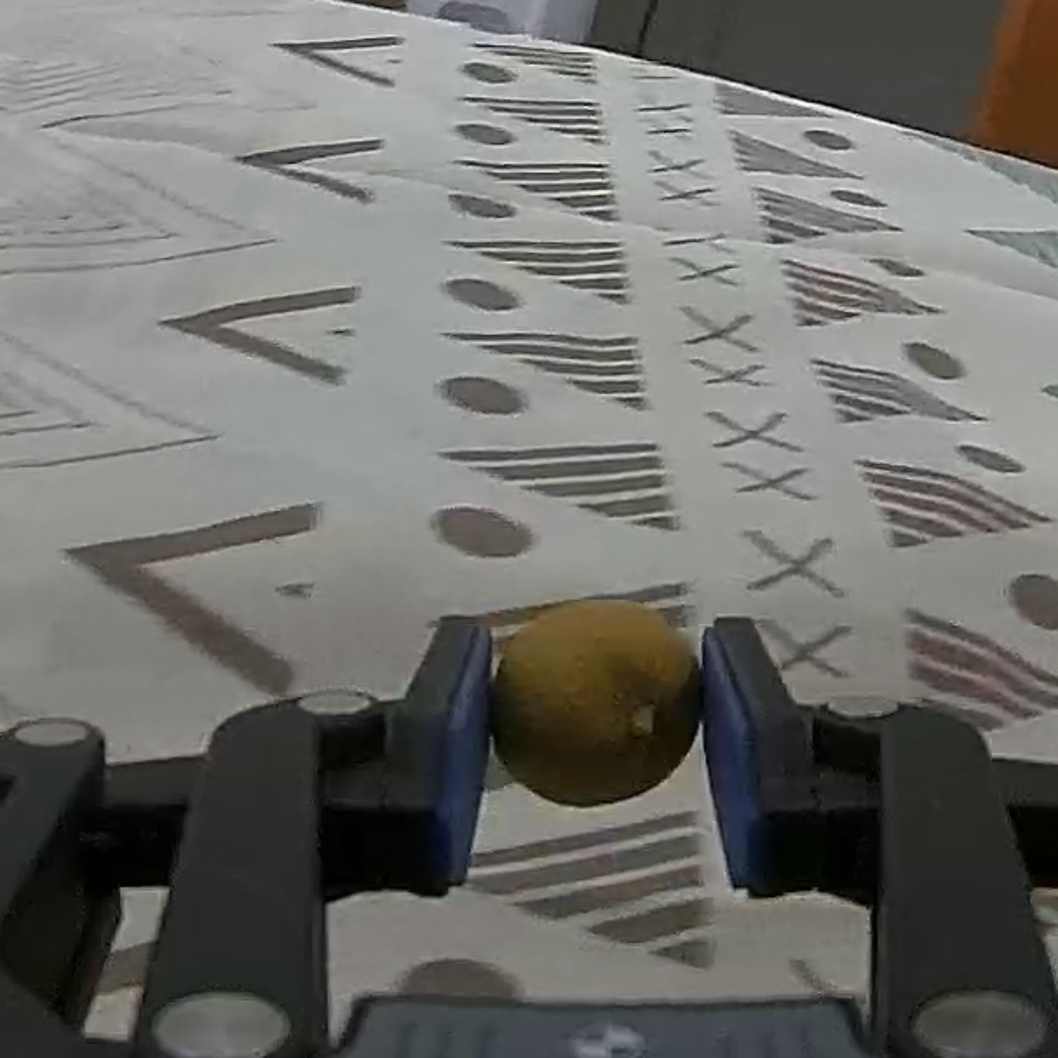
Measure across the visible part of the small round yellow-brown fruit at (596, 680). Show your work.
True span ≈ 2.2 cm
Endpoints: (596, 600), (596, 807)
Span in pixels = 807 - 600 = 207 px
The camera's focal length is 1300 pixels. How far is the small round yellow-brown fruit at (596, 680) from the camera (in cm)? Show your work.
Depth = focal length * true span / span in pixels = 1300 * 2.2 / 207 = 13.8 cm
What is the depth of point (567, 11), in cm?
169.1
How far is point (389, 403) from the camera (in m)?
0.276
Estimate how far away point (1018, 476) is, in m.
0.308
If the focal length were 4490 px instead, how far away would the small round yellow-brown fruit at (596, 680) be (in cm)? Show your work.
Depth = focal length * true span / span in pixels = 4490 * 2.2 / 207 = 47.7 cm
